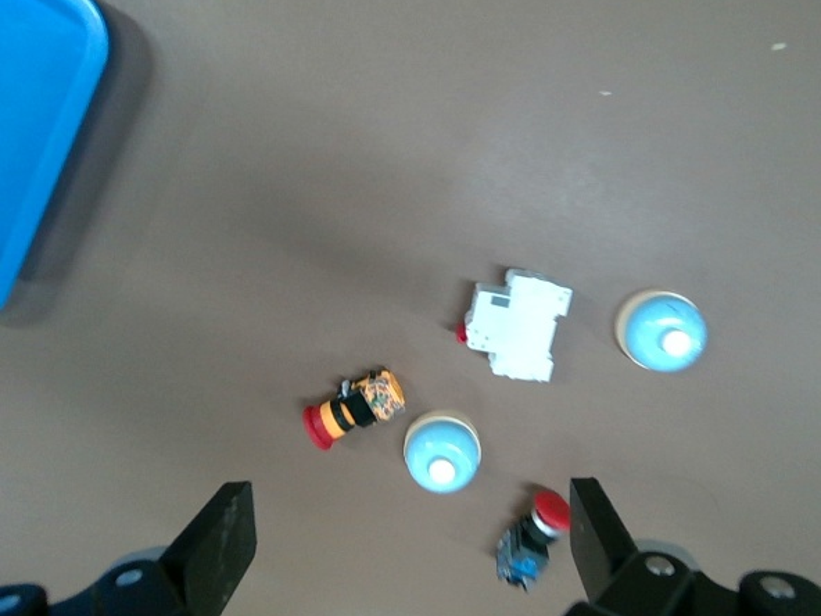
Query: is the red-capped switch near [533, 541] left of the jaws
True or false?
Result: false
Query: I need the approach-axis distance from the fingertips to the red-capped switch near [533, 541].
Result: The red-capped switch near [533, 541]: 26.1 centimetres.
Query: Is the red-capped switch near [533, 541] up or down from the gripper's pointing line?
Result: Move down.
